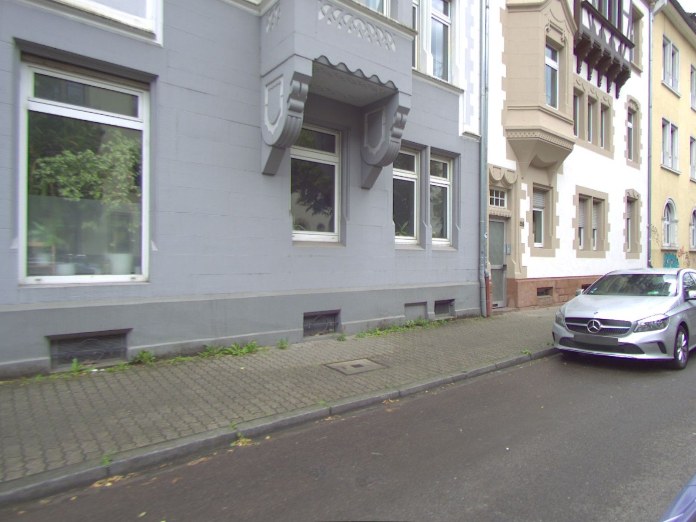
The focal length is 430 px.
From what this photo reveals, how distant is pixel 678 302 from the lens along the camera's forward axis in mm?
6222

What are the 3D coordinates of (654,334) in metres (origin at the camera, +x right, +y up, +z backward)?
(4.25, -0.98, -5.81)

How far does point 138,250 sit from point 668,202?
21.5 metres

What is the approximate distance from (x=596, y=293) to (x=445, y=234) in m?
3.63

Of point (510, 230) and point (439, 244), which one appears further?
point (510, 230)

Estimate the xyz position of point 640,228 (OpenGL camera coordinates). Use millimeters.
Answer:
(11701, 1267, -16775)

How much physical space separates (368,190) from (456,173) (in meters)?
2.81

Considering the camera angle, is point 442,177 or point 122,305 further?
point 442,177

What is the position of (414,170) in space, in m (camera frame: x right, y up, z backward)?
(1.44, 1.86, -9.14)

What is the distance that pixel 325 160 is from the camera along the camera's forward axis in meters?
7.78

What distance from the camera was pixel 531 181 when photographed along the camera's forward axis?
11.6 metres

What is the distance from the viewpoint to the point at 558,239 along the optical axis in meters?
12.6

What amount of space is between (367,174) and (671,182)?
1832 centimetres

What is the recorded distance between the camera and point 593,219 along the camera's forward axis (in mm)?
14056

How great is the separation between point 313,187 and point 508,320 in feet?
17.1

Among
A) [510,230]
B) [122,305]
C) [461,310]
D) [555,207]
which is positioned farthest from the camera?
[555,207]

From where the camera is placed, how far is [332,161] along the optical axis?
786 centimetres

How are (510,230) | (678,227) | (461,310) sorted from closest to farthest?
(461,310) < (510,230) < (678,227)

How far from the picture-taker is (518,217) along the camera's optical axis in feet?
37.1

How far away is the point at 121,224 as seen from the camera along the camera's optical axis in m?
5.88

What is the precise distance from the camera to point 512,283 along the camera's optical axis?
11296 mm

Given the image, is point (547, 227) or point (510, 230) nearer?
point (510, 230)

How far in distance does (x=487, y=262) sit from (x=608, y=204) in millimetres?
7459
